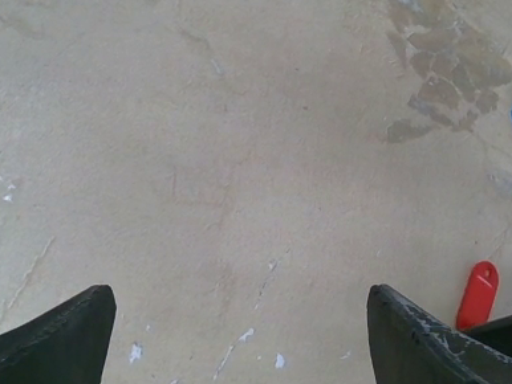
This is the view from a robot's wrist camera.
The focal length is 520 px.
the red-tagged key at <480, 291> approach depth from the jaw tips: 8.6cm
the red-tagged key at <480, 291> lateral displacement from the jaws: Right by 13.4cm
